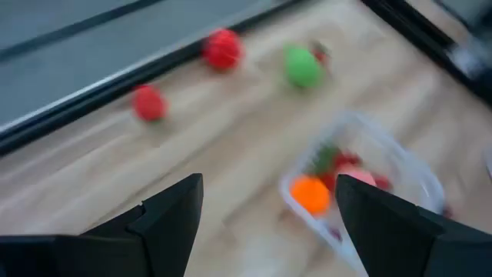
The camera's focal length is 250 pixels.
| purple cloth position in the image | Not in the image. |
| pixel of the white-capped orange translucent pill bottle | Not visible. |
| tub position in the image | column 405, row 178 |
